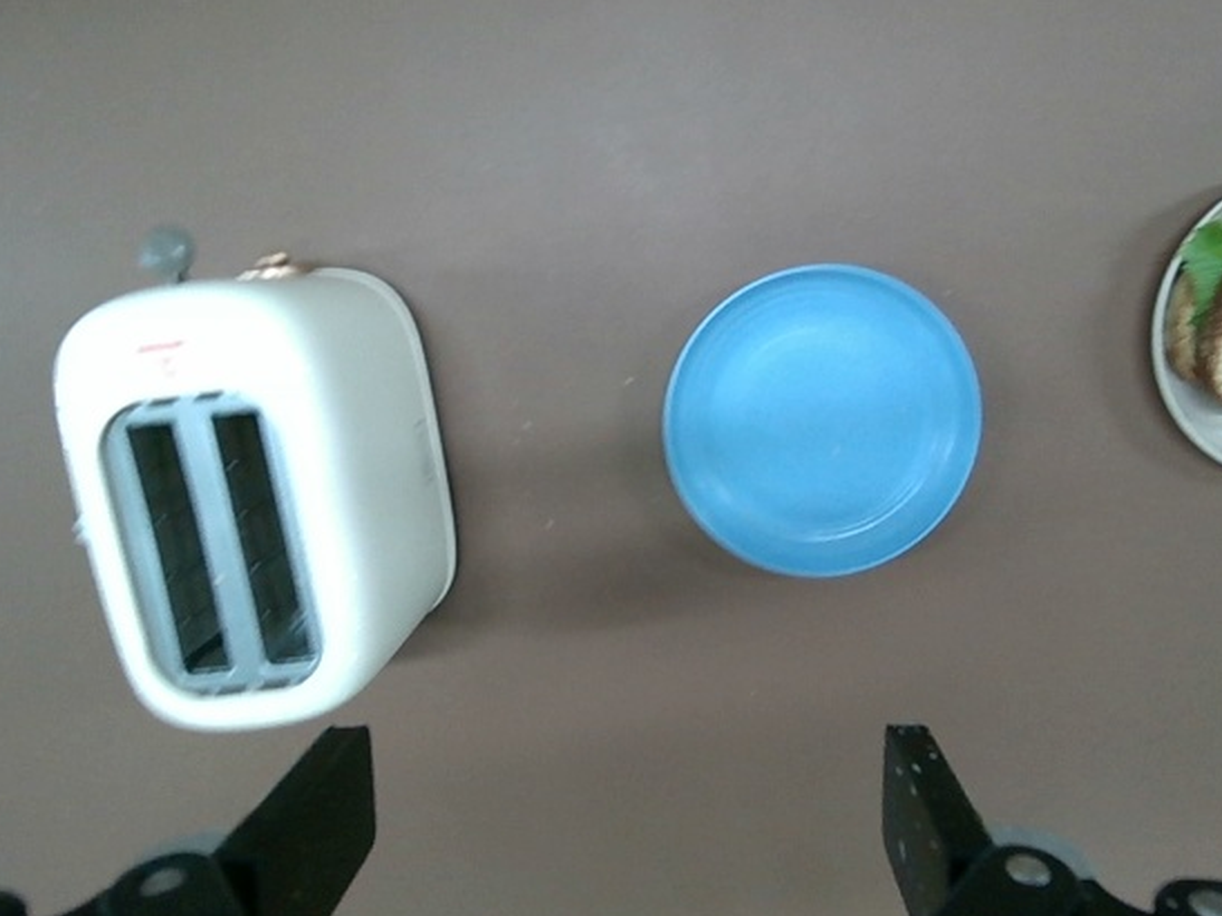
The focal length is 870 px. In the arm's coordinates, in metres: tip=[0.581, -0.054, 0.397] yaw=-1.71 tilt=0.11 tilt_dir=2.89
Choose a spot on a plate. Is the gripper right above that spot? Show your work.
Plate: pixel (825, 401)
Where the gripper would land: (677, 394)
Offset right in the picture ≈ 0.095 m
Offset up in the picture ≈ -0.008 m
Picture right, in the arm's axes = (cos(yaw), sin(yaw)) = (cos(-1.71), sin(-1.71)) = (-0.139, -0.990)
Picture up, in the arm's axes = (-sin(yaw), cos(yaw)) = (0.990, -0.139)
Move = offset right × picture right + offset up × picture up = 0.095 × (-0.139, -0.990) + (-0.008) × (0.990, -0.139) = (-0.021, -0.093) m
Target = tip + move = (0.581, -0.054) + (-0.021, -0.093) = (0.560, -0.147) m
Length of the move = √((-0.021)² + (-0.093)²) = 0.095 m
Lined up (within 0.02 m)? 0.095 ≥ 0.02, so no
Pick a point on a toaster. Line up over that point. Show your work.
Toaster: pixel (249, 430)
Where the gripper would land: (677, 394)
Offset right in the picture ≈ -0.207 m
Offset up in the picture ≈ 0.007 m (measured in the arm's xy plane; from this camera angle, the point appears below the landing spot)
Picture right, in the arm's axes = (cos(yaw), sin(yaw)) = (cos(-1.71), sin(-1.71)) = (-0.139, -0.990)
Picture up, in the arm's axes = (-sin(yaw), cos(yaw)) = (0.990, -0.139)
Move = offset right × picture right + offset up × picture up = -0.207 × (-0.139, -0.990) + 0.007 × (0.990, -0.139) = (0.036, 0.204) m
Target = tip + move = (0.581, -0.054) + (0.036, 0.204) = (0.617, 0.150) m
Length of the move = √(0.036² + 0.204²) = 0.207 m
Lined up before moving (within 0.02 m)? 0.207 ≥ 0.02, so no
